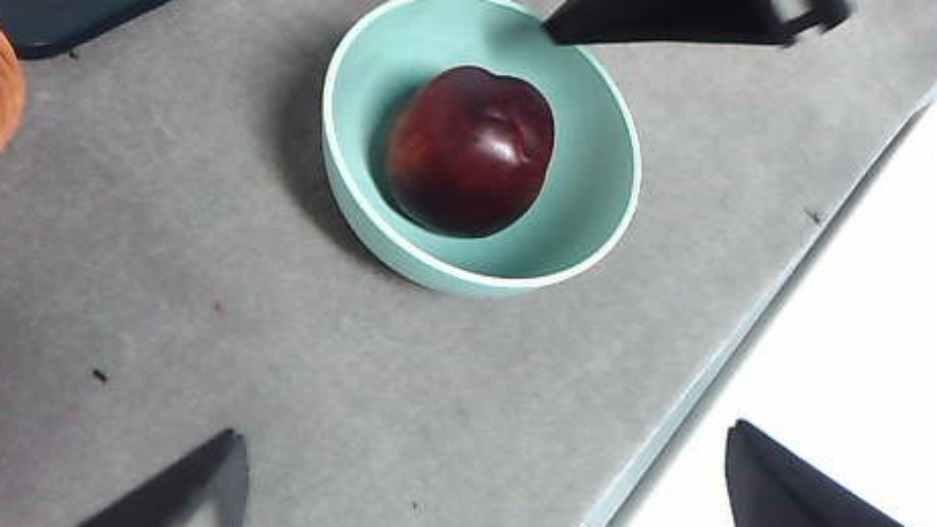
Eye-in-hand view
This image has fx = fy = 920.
fingertips nearer the apple at column 471, row 137 or the bowl at column 426, row 33: the apple
